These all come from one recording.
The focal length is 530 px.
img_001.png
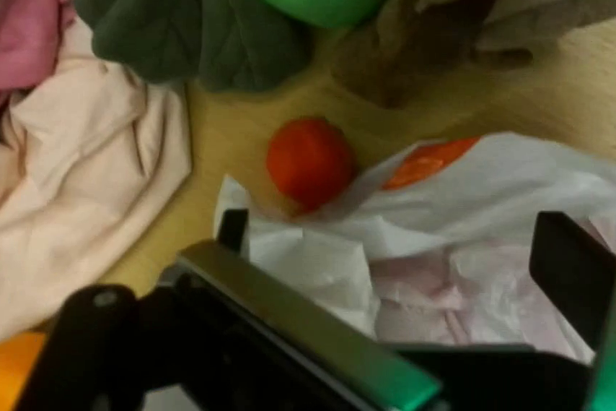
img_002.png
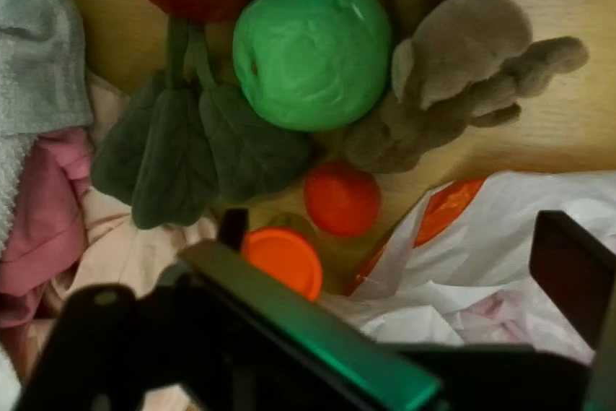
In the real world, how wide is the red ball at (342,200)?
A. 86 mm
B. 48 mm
B. 48 mm
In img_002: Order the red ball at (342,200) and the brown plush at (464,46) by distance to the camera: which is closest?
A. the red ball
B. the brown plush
B. the brown plush
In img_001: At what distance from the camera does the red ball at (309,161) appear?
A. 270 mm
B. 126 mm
A. 270 mm
